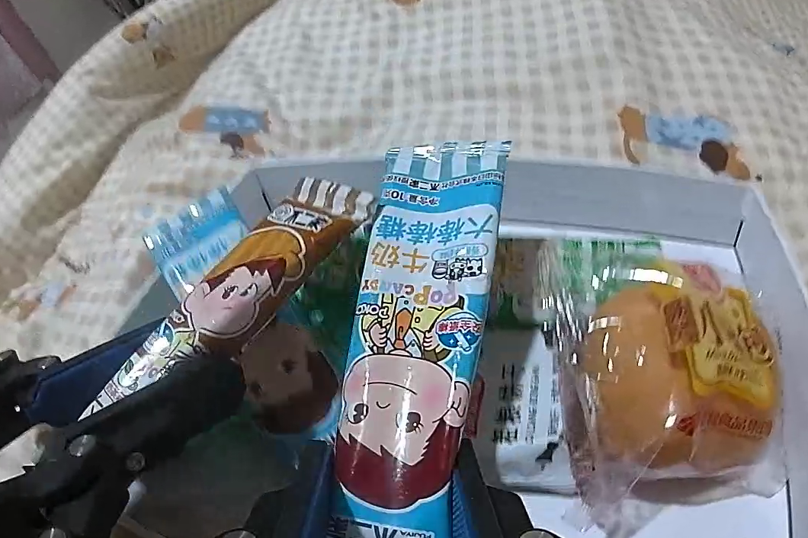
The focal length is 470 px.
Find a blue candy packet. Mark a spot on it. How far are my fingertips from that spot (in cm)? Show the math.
Where the fingertips would meet: at (394, 462), depth ≈ 12.9 cm
Blue candy packet: at (417, 337), depth ≈ 11.9 cm
Forward = object depth - fingertip depth = 11.9 - 12.9 = -1.0 cm
Right of the fingertips ≈ 0.6 cm
Down from the fingertips ≈ -3.5 cm
Straight-line distance = sqrt(forward^2 + right^2 + down^2) = sqrt((-1.0)^2 + 0.6^2 + (-3.5)^2) = 3.7 cm
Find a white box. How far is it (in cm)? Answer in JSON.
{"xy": [760, 222], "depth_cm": 15.3}
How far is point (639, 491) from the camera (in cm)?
12.7
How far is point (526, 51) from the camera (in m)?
0.244
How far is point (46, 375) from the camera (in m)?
0.114
